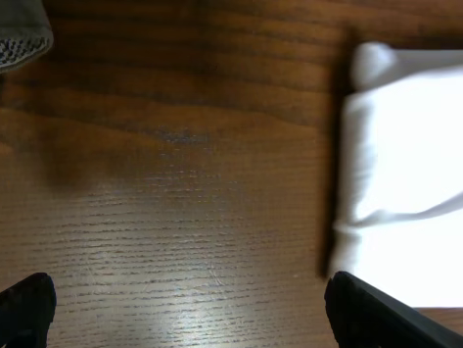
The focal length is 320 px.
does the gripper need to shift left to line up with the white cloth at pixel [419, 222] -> no
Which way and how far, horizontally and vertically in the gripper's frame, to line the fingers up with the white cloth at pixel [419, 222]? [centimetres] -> right 14 / down 4
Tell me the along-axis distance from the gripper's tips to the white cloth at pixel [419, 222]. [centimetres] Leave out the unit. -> 9
